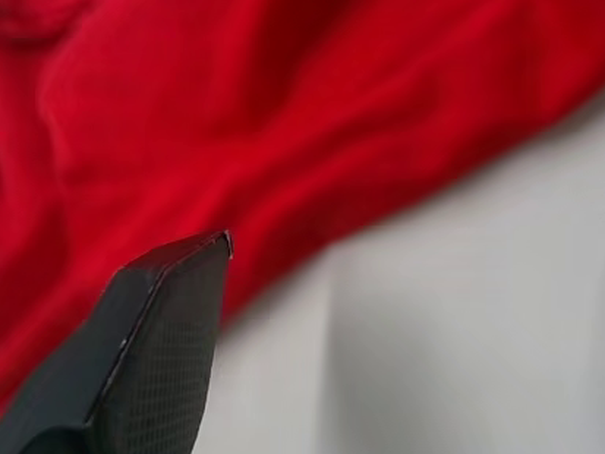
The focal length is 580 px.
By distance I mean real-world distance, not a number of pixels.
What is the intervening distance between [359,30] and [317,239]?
51 mm

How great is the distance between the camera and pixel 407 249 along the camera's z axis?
0.402 feet

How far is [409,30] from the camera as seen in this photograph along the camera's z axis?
126 mm

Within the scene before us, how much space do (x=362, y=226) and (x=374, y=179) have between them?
0.41 inches

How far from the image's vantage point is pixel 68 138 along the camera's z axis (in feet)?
0.541

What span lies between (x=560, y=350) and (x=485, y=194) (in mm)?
34

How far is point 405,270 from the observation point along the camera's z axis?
0.123m

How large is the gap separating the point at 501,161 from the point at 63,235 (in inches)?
4.63

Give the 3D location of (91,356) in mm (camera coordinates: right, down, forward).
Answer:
(-22, 14, 64)

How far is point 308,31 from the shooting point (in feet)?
0.456

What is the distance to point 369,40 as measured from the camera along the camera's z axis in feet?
0.431

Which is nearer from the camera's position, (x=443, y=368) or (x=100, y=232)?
(x=443, y=368)

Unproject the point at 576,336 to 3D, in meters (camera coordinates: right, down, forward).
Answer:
(0.049, 0.020, 0.099)

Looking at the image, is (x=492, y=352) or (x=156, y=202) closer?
(x=492, y=352)

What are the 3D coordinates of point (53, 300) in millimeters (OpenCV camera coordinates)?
(-64, 19, 157)

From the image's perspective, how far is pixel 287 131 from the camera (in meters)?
0.133

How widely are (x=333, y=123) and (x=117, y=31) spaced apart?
77 millimetres

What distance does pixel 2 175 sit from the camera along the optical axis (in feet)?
0.605

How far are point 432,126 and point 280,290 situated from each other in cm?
4.9

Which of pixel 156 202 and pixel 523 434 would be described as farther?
pixel 156 202

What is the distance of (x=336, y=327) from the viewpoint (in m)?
0.127
